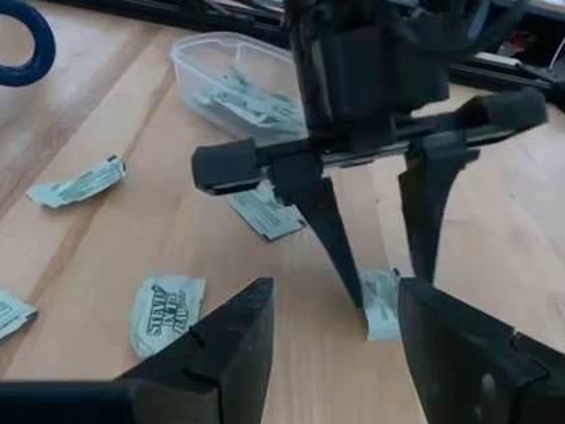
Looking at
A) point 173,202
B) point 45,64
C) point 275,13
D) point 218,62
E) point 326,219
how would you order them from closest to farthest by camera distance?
point 326,219
point 173,202
point 45,64
point 218,62
point 275,13

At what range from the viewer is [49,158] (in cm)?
29.9

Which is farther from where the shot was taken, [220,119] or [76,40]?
[76,40]

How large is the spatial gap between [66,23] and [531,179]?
0.520m

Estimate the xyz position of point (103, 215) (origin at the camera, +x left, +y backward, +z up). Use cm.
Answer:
(10.9, -26.5, -0.2)

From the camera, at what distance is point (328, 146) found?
0.723 feet

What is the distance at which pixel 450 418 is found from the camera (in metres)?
0.077

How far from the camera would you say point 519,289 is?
281 mm

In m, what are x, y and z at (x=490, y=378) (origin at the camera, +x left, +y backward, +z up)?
(-0.032, -0.064, -0.025)

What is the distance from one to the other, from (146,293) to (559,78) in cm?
62.9

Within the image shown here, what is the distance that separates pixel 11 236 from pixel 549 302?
13.09 inches

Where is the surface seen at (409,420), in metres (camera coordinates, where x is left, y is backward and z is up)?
(-0.060, -0.196, -0.098)

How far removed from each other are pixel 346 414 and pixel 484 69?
1.800 ft

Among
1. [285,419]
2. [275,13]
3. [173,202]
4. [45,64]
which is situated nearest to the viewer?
[285,419]

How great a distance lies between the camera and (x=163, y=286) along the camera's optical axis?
0.226m

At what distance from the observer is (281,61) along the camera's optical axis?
452 mm

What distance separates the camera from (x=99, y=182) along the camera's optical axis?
0.913ft

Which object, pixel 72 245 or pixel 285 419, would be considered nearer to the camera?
pixel 285 419

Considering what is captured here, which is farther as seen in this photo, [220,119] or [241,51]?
[241,51]

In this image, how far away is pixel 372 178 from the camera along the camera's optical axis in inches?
13.93

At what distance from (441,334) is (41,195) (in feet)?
0.855

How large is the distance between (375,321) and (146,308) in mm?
119

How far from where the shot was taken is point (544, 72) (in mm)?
618
